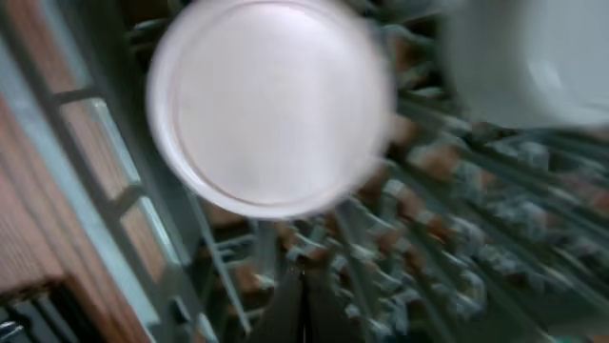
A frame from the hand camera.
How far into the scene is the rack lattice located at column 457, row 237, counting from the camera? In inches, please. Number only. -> 10.0
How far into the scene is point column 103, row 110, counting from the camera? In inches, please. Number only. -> 5.7
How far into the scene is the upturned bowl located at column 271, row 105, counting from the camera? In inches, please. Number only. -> 4.9
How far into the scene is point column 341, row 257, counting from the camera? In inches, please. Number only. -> 9.8
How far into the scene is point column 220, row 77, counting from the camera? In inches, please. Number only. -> 4.6
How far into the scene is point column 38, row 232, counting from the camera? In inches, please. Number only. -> 9.1
